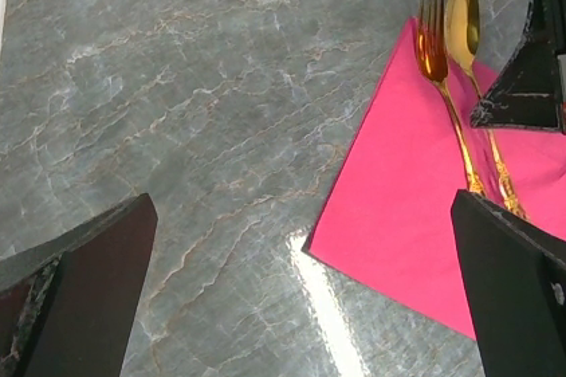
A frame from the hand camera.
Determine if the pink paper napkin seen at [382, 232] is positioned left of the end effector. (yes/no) no
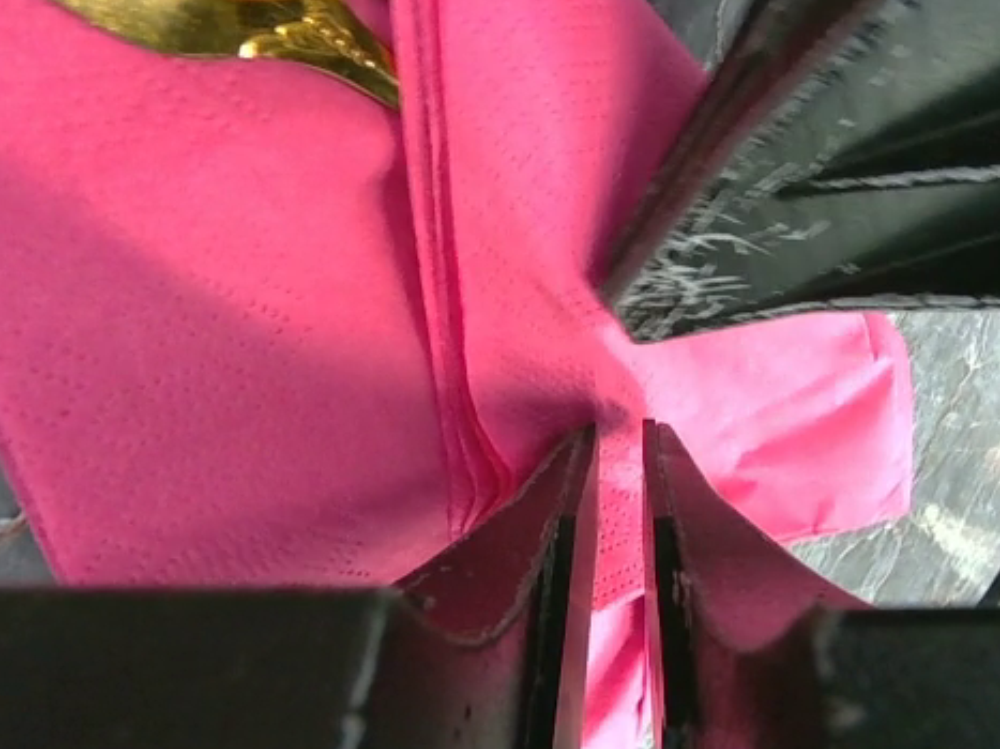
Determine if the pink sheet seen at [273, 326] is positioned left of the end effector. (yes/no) yes
